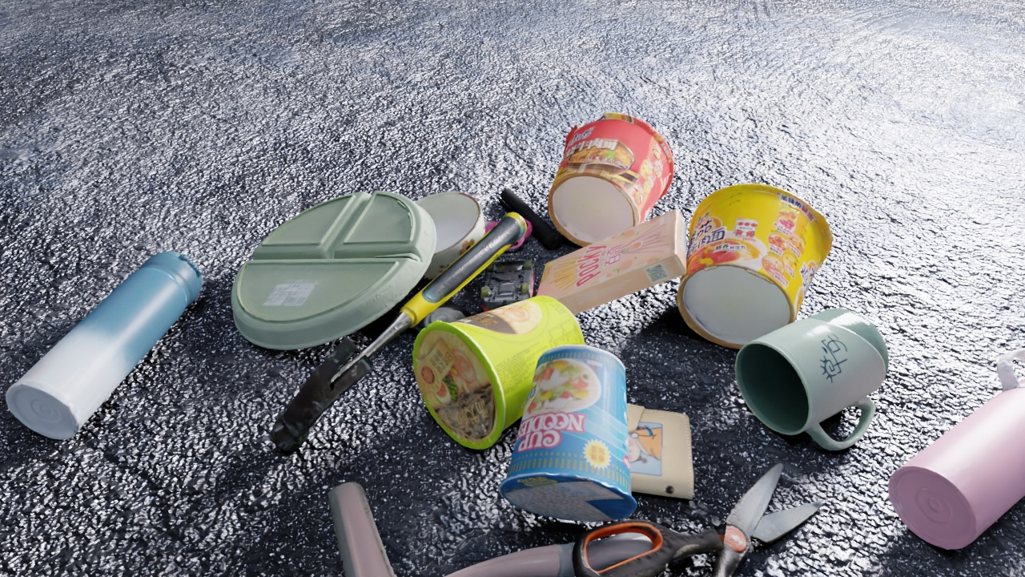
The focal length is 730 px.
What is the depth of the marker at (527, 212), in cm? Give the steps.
Edges: (500, 193), (560, 247)
Real span across the view ≈ 9.8 cm
Span in the image = √((560 − 500)² + (247 − 193)²) = 81 px
Distance = focal length × real span / span in the image = 730 × 9.8 / 81 = 88.3 cm
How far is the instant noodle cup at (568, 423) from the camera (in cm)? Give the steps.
Edges: (568, 345), (568, 520)
Real span across the view ≈ 13.1 cm
Span in the image = 520 − 345 = 175 px
Distance = focal length × real span / span in the image = 730 × 13.1 / 175 = 54.6 cm
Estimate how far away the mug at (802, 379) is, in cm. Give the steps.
Edges: (735, 376), (885, 376)
Real span across the view ≈ 13.0 cm
Span in the image = 885 − 735 = 150 px
Distance = focal length × real span / span in the image = 730 × 13.0 / 150 = 63.3 cm
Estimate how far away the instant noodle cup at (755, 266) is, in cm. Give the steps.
Edges: (739, 184), (739, 348)
Real span across the view ≈ 16.0 cm
Span in the image = 348 − 184 = 164 px
Distance = focal length × real span / span in the image = 730 × 16.0 / 164 = 71.2 cm
